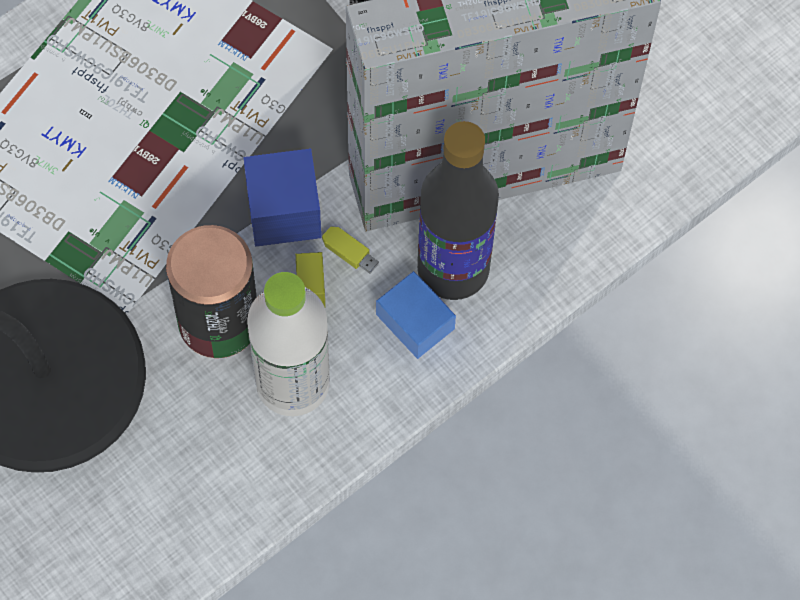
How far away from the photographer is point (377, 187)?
1774mm

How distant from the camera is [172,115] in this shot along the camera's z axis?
1.885m

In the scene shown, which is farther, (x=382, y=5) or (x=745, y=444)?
(x=745, y=444)

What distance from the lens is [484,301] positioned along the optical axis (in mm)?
1824

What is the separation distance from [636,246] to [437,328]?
0.191 meters

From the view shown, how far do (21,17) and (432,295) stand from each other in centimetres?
44.7

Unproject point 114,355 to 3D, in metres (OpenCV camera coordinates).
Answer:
(-0.229, 0.044, 1.781)

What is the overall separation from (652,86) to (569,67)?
0.817ft

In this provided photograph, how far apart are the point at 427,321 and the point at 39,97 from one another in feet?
1.293

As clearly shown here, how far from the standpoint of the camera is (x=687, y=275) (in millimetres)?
2515

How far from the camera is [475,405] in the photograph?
2.452m

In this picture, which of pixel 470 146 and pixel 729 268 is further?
pixel 729 268

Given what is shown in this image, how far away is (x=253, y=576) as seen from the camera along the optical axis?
7.786 feet

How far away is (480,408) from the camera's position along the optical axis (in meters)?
2.450

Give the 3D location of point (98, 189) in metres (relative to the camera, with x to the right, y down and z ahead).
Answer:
(-0.252, -0.092, 1.857)

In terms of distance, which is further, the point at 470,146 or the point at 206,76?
the point at 206,76

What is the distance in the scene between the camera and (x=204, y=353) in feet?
5.876
